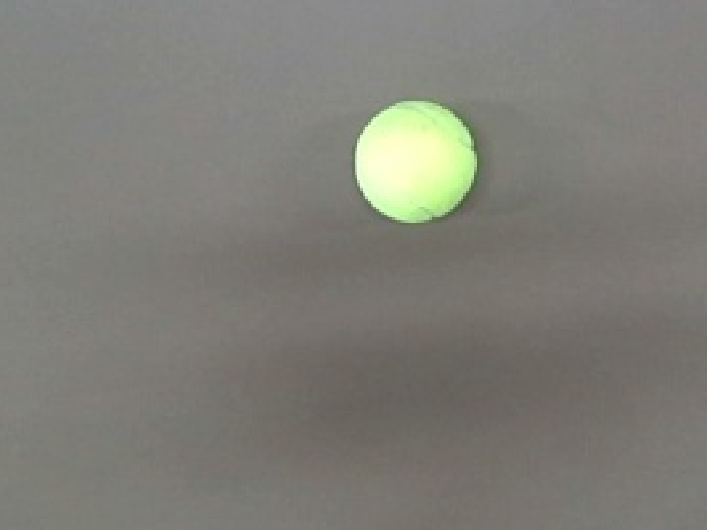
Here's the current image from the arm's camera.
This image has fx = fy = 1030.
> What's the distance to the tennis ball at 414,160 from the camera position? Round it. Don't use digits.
twenty-one inches
